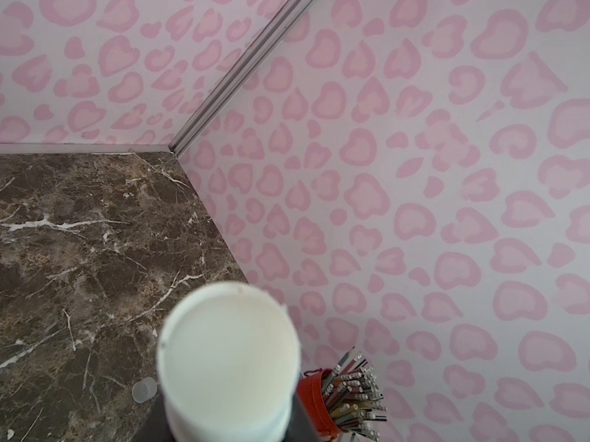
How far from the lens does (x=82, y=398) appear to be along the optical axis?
0.369 m

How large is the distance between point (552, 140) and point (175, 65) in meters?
0.646

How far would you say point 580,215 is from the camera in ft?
2.028

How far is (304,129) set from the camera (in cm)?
72.8

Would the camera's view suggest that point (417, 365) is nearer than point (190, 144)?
Yes

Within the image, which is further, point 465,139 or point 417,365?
point 417,365

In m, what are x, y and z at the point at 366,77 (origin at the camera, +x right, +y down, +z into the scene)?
(0.132, -0.263, 0.673)

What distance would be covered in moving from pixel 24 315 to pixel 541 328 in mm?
803

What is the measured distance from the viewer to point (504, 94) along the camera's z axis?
61.7 centimetres

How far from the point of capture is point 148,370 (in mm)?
458

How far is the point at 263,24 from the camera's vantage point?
669 mm

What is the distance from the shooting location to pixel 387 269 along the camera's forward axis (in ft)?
2.386

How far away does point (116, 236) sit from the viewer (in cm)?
52.2

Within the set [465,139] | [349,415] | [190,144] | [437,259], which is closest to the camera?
[349,415]

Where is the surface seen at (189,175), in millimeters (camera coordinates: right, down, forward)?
(-292, -116, 849)

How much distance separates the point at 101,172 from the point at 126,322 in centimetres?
27.7

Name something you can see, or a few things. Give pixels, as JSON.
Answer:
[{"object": "glue stick", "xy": [229, 360]}]

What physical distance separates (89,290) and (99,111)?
1.031 feet
